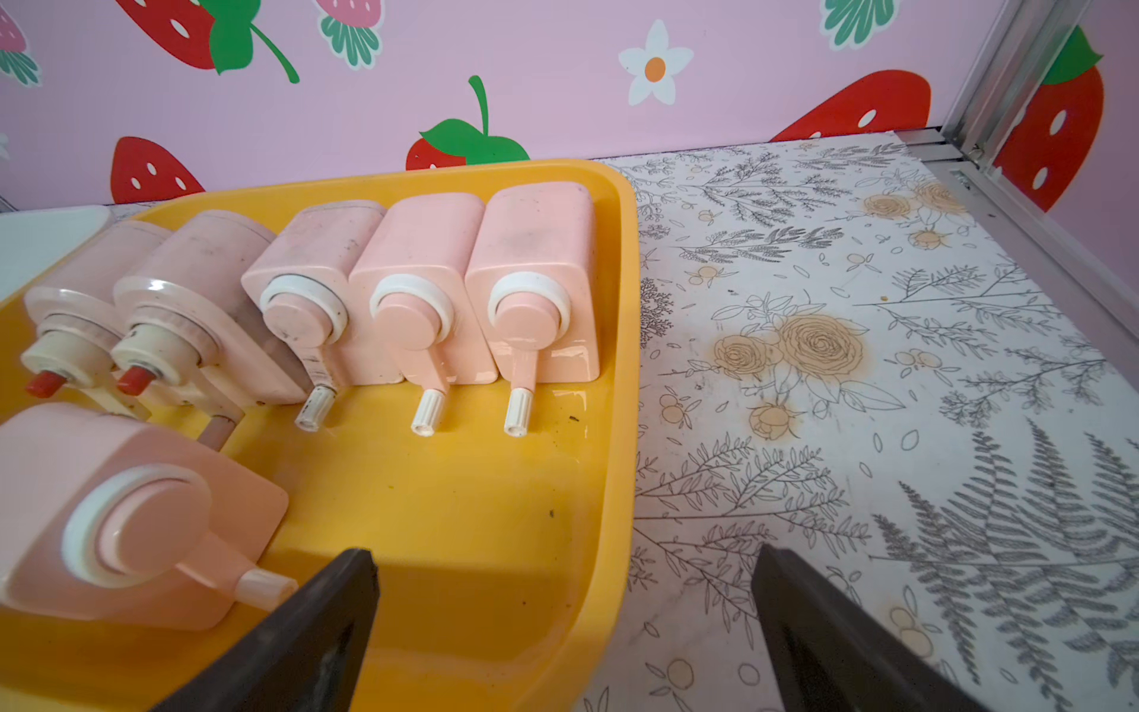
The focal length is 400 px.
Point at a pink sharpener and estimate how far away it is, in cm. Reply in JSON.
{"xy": [531, 258], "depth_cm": 16.1}
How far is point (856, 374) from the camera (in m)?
0.20
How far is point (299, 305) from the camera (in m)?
0.18
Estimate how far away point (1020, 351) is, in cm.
19.3
